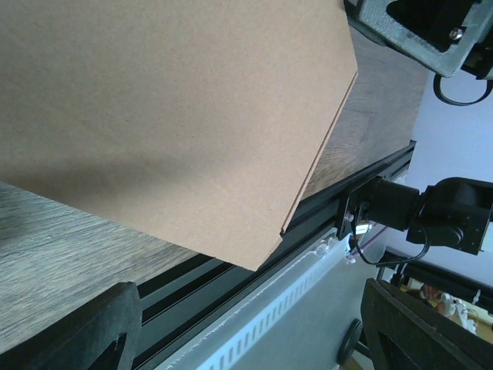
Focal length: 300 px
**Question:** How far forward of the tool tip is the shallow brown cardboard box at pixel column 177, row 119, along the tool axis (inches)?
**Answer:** 1.4 inches

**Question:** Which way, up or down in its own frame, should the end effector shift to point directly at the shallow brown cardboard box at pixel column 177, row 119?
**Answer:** Up

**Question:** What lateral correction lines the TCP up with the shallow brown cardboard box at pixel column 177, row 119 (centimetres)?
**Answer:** Left: 2.6 centimetres

